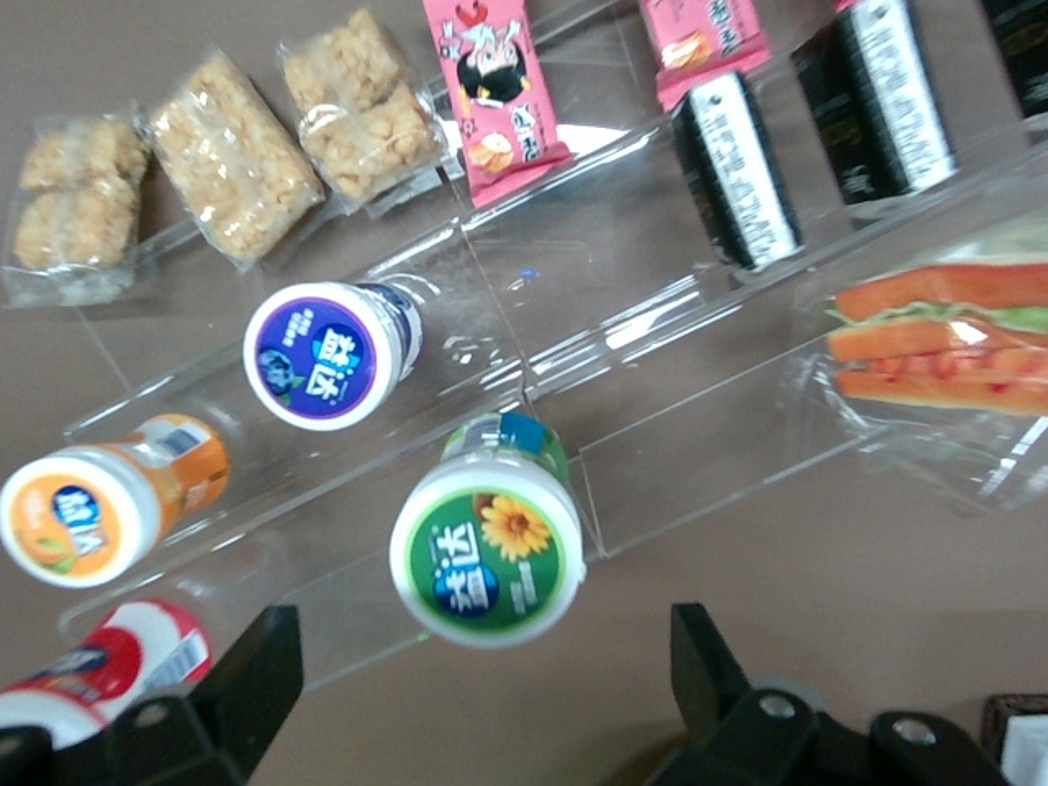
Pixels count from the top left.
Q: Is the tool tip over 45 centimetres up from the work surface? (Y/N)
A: N.
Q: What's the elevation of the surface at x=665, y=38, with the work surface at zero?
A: 6.5 centimetres.
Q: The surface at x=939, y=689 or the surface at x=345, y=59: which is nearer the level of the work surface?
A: The surface at x=939, y=689.
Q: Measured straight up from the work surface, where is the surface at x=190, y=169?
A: 3.1 centimetres.
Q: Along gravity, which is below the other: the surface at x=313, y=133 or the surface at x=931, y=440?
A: The surface at x=313, y=133.
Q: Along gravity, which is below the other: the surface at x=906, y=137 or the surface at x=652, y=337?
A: The surface at x=652, y=337.
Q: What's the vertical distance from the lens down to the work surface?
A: 39.9 centimetres.
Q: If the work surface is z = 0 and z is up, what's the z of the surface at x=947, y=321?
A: 19.6 centimetres.
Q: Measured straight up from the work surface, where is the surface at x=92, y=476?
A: 17.2 centimetres.
